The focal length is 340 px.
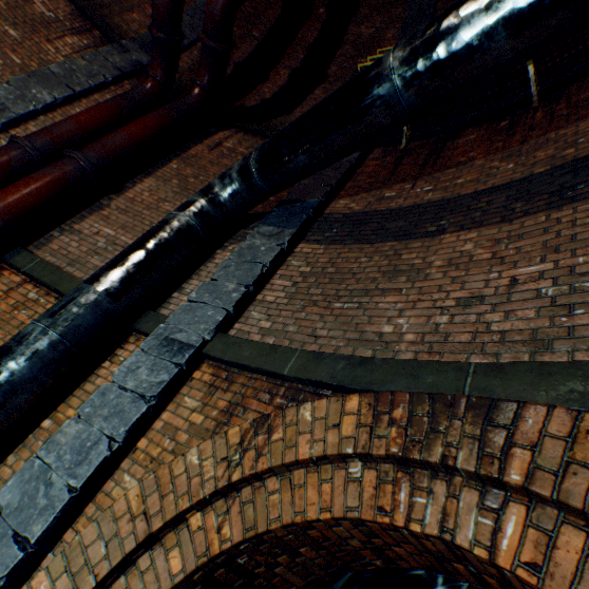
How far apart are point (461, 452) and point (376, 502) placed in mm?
552

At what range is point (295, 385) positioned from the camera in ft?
9.03

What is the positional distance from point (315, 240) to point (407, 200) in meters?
1.30

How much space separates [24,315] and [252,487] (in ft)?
12.6

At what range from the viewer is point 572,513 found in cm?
125

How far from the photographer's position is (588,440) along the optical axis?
1.31 meters

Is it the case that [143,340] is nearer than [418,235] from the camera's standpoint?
No

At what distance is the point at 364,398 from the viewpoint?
215 centimetres

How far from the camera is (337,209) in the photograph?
16.2 feet

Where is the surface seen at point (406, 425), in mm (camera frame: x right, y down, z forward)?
(634, 741, 1859)

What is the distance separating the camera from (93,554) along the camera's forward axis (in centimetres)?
216

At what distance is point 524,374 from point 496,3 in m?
2.45

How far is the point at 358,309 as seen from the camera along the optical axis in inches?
123

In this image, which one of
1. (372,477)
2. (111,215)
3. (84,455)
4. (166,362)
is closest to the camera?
(372,477)

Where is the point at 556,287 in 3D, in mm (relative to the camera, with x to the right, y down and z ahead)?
(1694, -41, 2131)

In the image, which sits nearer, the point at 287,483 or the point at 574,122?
the point at 287,483

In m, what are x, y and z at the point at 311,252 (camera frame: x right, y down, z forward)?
(0.23, -0.52, 4.29)

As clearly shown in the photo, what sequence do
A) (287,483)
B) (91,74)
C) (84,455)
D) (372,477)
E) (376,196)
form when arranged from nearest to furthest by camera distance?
(372,477) → (287,483) → (84,455) → (376,196) → (91,74)

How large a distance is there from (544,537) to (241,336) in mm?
2767

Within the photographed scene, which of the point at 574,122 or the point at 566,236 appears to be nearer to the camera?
the point at 566,236

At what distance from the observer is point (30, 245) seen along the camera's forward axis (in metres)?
4.98

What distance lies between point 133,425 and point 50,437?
1017 millimetres

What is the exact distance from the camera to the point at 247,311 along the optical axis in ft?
12.4
